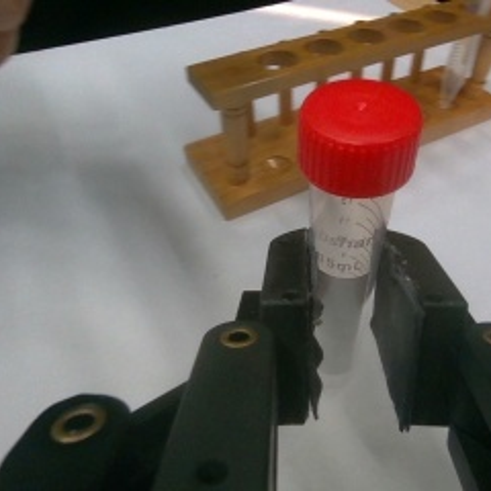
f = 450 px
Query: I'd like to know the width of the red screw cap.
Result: approximately 16 millimeters
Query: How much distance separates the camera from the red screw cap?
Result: approximately 58 millimeters
